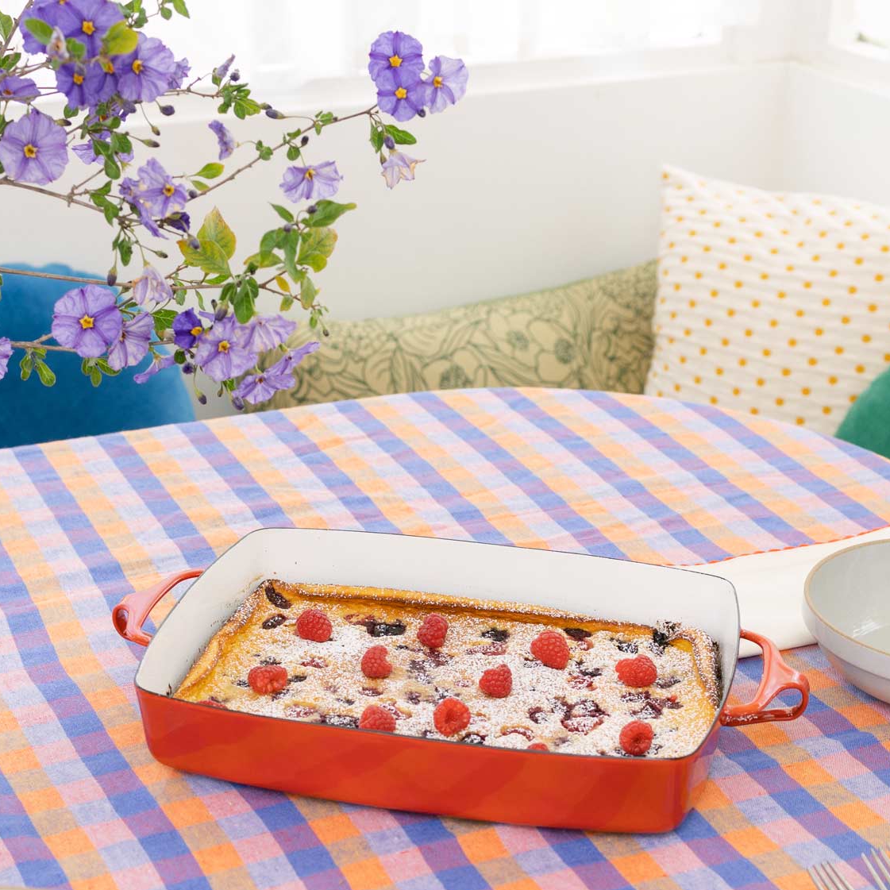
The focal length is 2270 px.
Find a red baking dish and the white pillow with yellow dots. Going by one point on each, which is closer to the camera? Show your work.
Red baking dish: pixel (438, 758), depth ≈ 125.8 cm
White pillow with yellow dots: pixel (811, 294), depth ≈ 228.8 cm
Compare the depths: 125.8 < 228.8
Closer to the camera: red baking dish
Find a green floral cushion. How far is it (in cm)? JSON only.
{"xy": [495, 345], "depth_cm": 242.0}
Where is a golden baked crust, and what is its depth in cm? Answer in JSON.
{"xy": [459, 671], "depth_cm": 134.4}
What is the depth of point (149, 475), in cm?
164.1
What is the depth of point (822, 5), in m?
2.552
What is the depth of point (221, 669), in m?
1.336
